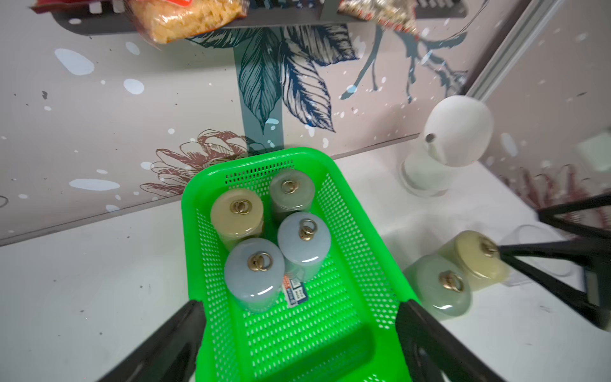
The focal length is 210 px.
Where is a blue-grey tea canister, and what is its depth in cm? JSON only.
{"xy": [255, 260], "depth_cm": 28.1}
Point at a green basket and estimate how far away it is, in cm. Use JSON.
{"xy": [332, 338], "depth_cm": 32.2}
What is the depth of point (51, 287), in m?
0.329
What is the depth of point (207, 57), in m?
0.332
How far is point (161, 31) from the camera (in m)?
0.141
